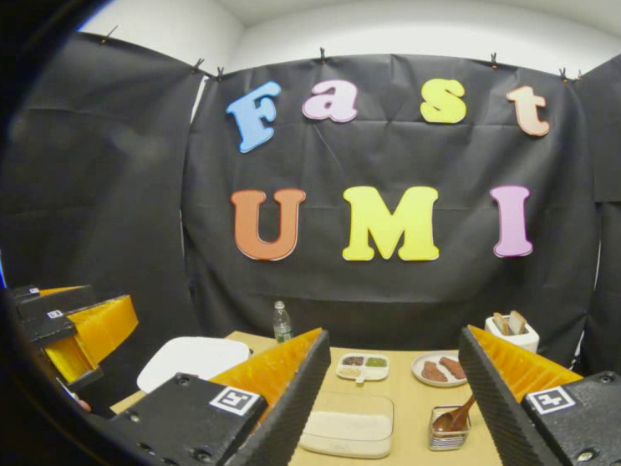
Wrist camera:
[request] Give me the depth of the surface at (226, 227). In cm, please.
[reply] 108.9 cm
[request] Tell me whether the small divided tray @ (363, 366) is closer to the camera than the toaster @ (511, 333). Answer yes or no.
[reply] No
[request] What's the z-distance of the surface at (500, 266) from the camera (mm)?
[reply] 816 mm
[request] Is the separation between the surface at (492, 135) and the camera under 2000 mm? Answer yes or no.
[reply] Yes
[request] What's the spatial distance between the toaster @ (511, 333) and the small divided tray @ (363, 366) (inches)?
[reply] 18.9 in
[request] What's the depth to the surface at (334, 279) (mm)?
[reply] 993 mm
